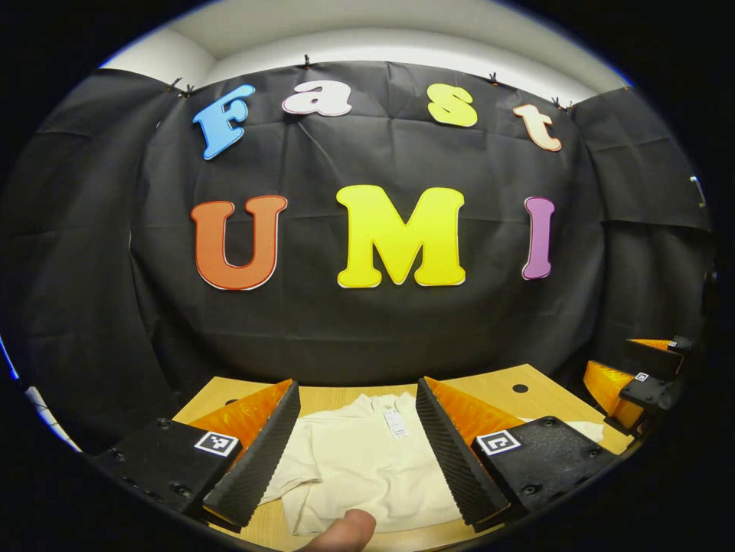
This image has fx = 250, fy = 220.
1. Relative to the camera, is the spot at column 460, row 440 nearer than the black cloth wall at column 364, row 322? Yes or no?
Yes.
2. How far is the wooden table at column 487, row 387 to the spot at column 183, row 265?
Roughly 99.3 cm.
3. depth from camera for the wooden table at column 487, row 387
Roughly 59.7 cm.
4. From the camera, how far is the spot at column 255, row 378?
Roughly 63.2 cm.
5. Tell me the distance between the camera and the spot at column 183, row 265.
Roughly 57.6 cm.
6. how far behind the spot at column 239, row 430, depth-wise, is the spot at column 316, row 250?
Roughly 51.7 cm.
